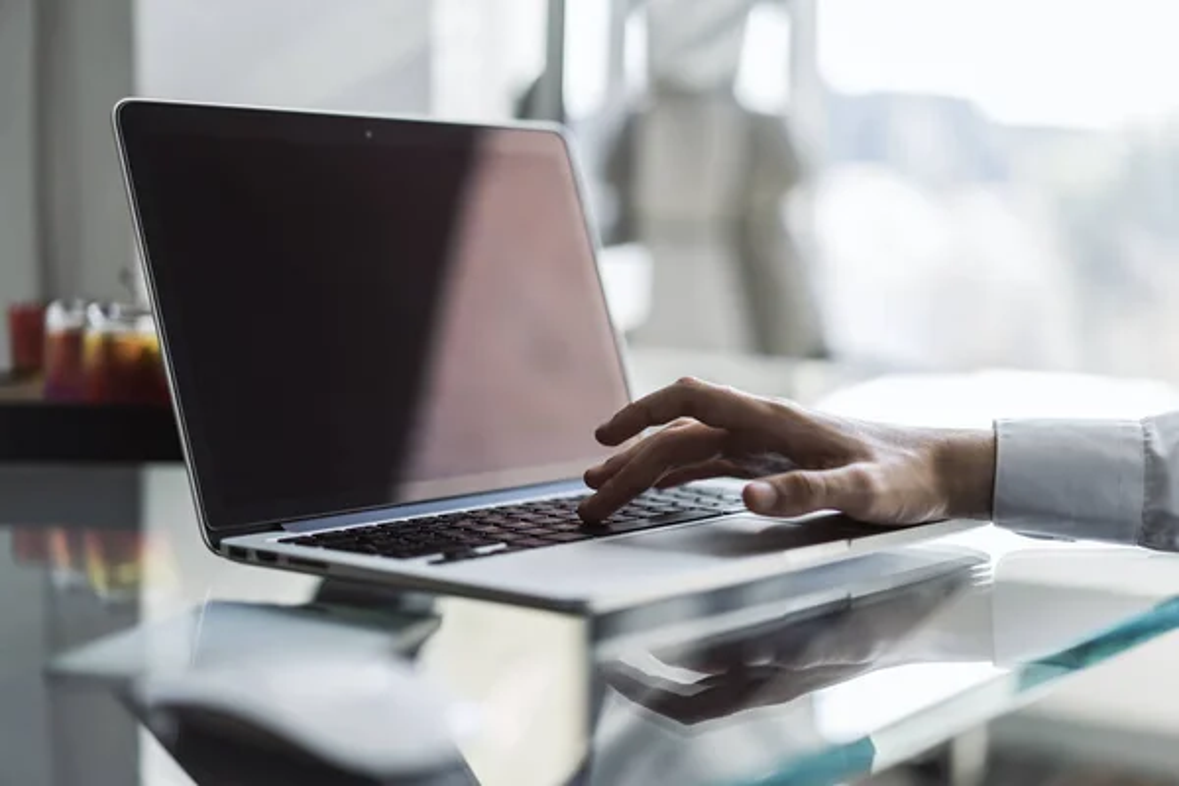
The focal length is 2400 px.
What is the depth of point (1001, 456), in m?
1.11
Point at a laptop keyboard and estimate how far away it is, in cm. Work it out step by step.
Location: (519, 525)
Opposite edges: (280, 541), (743, 505)
Size in pixels = √((743 − 280)² + (541 − 505)²) = 464 px
True size ≈ 20.8 cm
Depth = focal length × true size ÷ size in pixels = 2400 × 20.8 ÷ 464 = 107.6 cm
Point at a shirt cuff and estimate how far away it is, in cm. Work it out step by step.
Location: (1071, 478)
Opposite edges: (995, 472), (1144, 486)
Size in pixels = √((1144 − 995)² + (486 − 472)²) = 150 px
True size ≈ 7.0 cm
Depth = focal length × true size ÷ size in pixels = 2400 × 7.0 ÷ 150 = 112.0 cm
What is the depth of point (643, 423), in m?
1.11
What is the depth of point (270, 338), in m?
1.14
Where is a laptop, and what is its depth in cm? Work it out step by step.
Location: (409, 360)
Opposite edges: (114, 124), (722, 584)
Size in pixels = √((722 − 114)² + (584 − 124)²) = 762 px
True size ≈ 36.7 cm
Depth = focal length × true size ÷ size in pixels = 2400 × 36.7 ÷ 762 = 115.6 cm
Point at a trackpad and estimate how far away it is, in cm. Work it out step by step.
Location: (753, 535)
Opposite edges: (610, 543), (885, 527)
Size in pixels = √((885 − 610)² + (543 − 527)²) = 275 px
True size ≈ 12.1 cm
Depth = focal length × true size ÷ size in pixels = 2400 × 12.1 ÷ 275 = 105.6 cm
